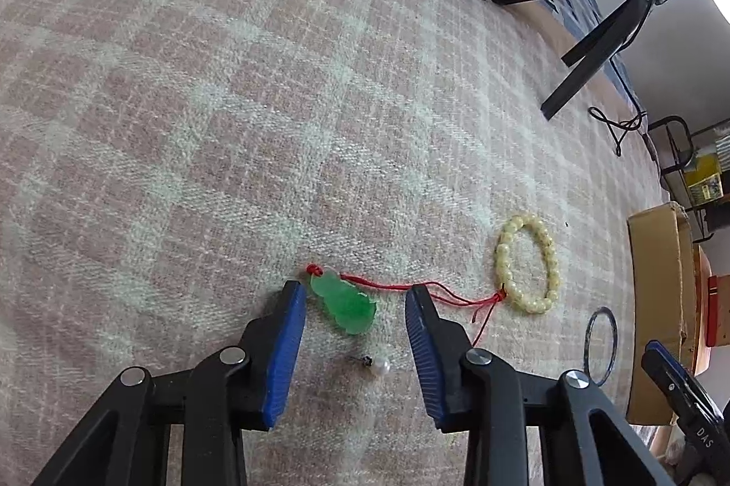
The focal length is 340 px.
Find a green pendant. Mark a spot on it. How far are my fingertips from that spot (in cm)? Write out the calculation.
Where the fingertips would meet: at (351, 294), depth ≈ 13.1 cm
Green pendant: at (350, 307), depth ≈ 12.7 cm
Ahead = object depth − fingertip depth = 12.7 − 13.1 = -0.4 cm
Right of the fingertips ≈ -0.1 cm
Down from the fingertips ≈ 0.4 cm
Total distance = √(ahead² + right² + down²) = √((-0.4)² + (-0.1)² + 0.4²) = 0.6 cm
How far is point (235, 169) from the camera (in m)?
0.120
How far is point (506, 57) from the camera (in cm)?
23.8
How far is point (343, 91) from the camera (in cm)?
15.1
